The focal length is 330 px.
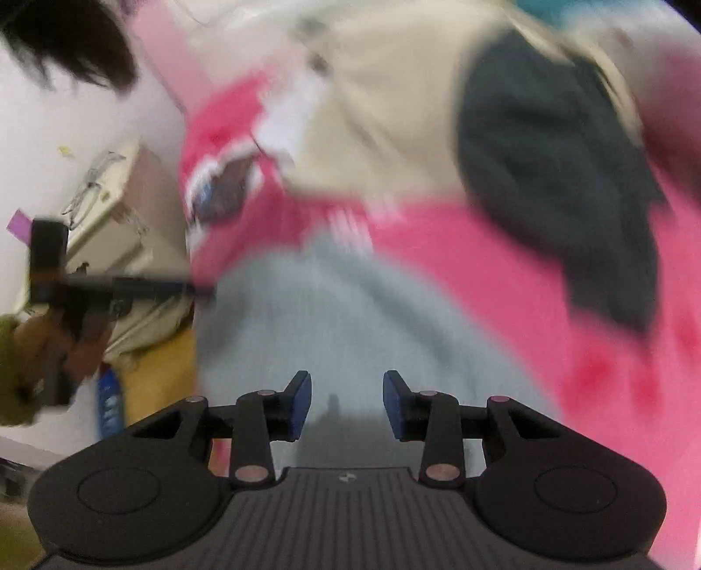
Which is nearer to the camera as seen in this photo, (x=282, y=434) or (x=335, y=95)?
(x=282, y=434)

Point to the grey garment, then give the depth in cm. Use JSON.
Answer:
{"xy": [332, 316], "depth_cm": 29.8}

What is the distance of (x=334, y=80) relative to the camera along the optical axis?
1.199 feet

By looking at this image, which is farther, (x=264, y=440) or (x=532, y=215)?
(x=532, y=215)

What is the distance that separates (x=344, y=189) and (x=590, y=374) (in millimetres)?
334

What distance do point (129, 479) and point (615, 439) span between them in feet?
1.047

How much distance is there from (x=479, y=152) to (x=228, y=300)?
0.301 meters

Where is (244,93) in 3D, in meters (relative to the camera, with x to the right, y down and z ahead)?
(-0.273, -0.520, 0.662)

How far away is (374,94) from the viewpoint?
34.0cm

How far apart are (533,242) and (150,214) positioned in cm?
84.5

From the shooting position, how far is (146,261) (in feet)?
2.497

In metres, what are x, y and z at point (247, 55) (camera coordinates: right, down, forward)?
(-0.290, -0.668, 0.665)

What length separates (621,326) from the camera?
235 millimetres

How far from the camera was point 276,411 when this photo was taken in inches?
3.66

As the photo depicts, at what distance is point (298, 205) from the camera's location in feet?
1.302

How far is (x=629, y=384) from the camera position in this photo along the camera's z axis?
21.3cm

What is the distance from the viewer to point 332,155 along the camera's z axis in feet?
1.265

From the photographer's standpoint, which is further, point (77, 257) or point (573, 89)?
point (77, 257)
